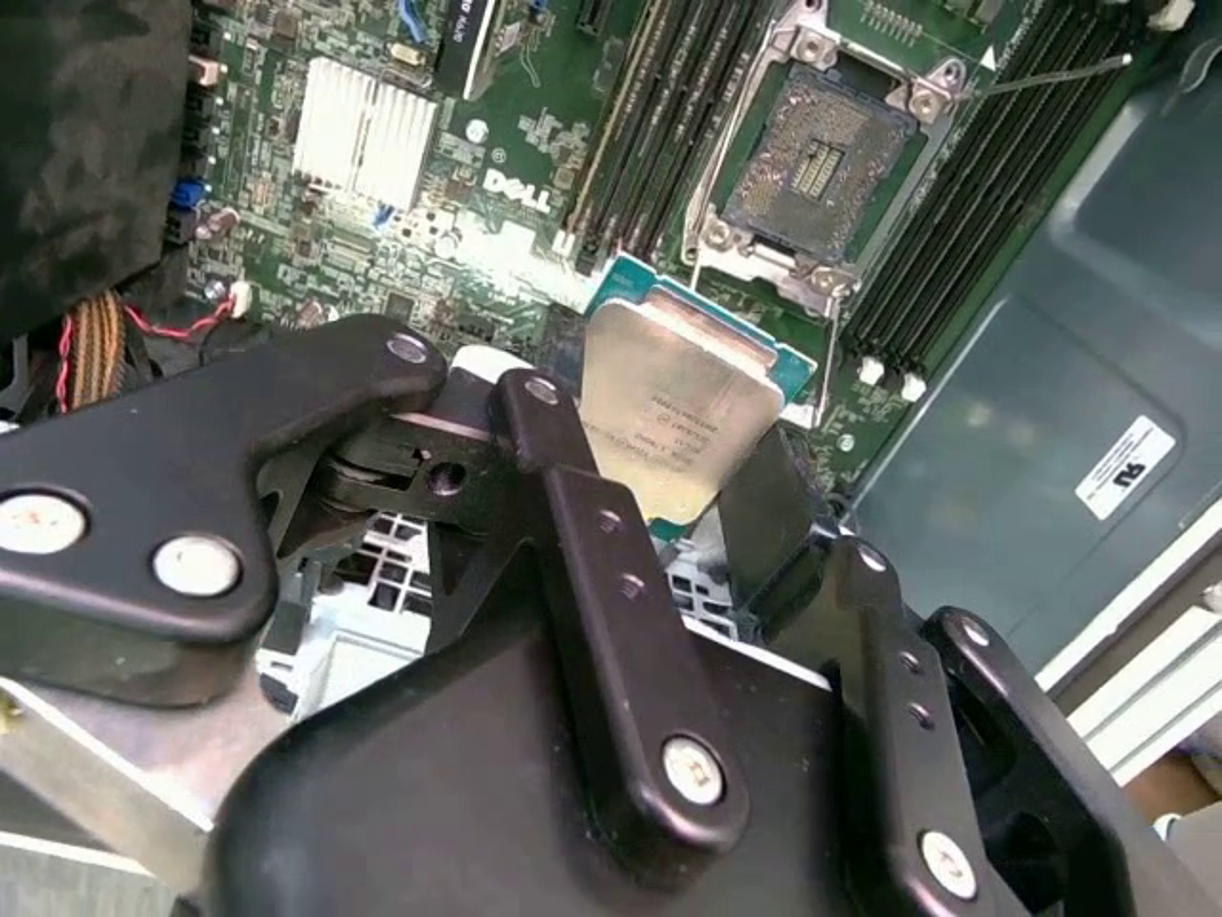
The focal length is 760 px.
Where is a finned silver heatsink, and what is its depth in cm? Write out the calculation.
Pixel: (363, 134)
Opposite edges: (302, 114), (424, 153)
Size in pixels = sqrt((424 - 302)**2 + (153 - 114)**2) = 128 px
Actual size ~ 4.4 cm
Depth = focal length * actual size / size in pixels = 760 * 4.4 / 128 = 26.1 cm
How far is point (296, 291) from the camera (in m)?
0.310
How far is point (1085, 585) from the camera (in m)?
0.217
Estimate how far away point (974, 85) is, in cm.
26.6
